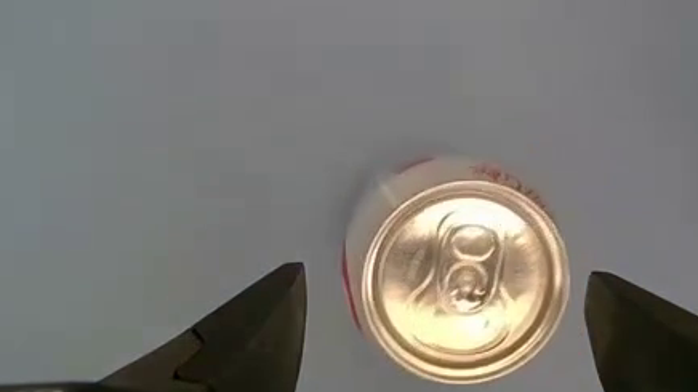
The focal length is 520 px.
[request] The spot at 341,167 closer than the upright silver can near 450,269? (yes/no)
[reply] No
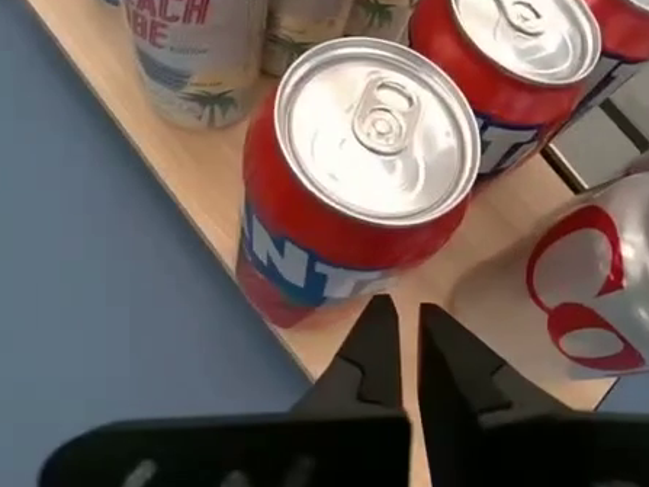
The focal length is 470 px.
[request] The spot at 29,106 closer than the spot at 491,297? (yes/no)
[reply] No
